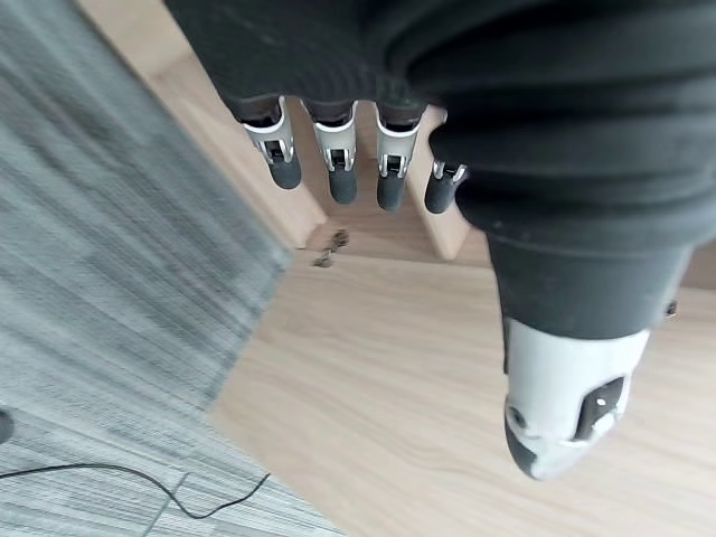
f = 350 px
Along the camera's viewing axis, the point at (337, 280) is 69.4 cm out.
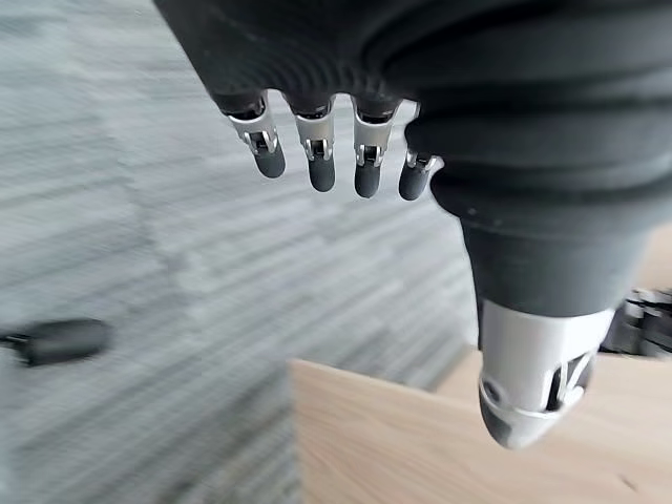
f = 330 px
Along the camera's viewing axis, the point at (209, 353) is 62.3 cm out.
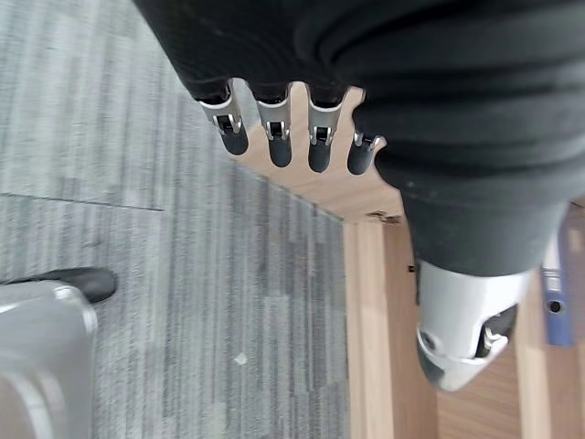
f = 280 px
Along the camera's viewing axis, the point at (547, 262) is 57.5 cm out.
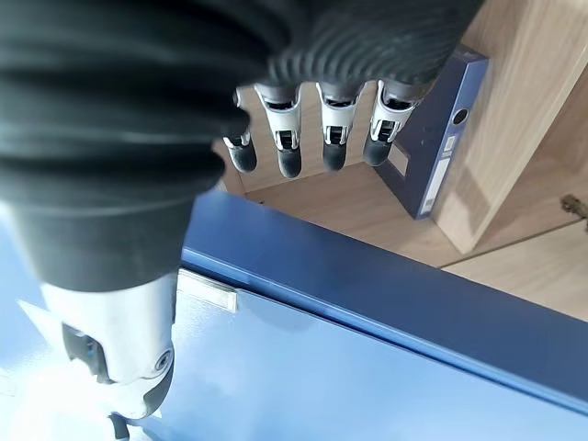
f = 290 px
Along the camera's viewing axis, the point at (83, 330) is 8.2 cm out.
